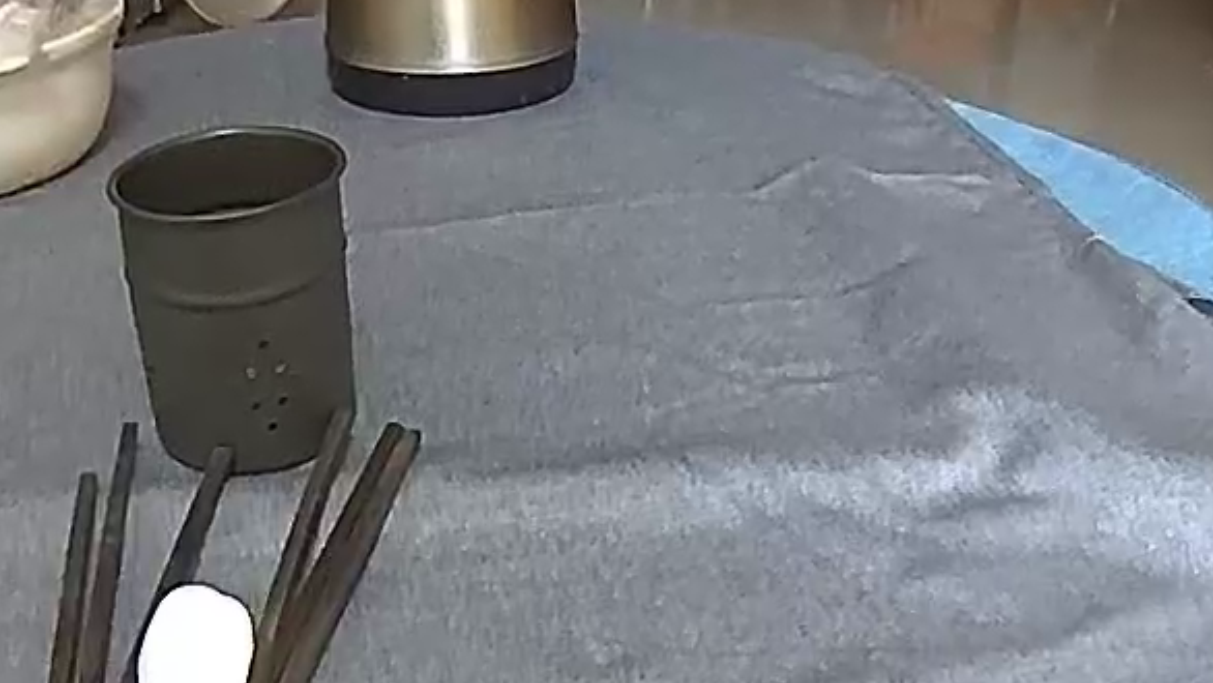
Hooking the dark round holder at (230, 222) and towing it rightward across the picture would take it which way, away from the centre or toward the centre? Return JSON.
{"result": "toward the centre"}
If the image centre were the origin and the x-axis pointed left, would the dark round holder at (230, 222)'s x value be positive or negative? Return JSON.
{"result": "positive"}
